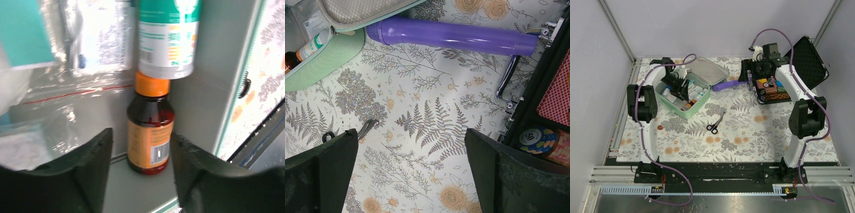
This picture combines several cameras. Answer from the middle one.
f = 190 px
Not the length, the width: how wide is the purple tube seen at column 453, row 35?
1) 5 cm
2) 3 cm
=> 2
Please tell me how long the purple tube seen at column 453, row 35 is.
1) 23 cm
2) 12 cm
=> 1
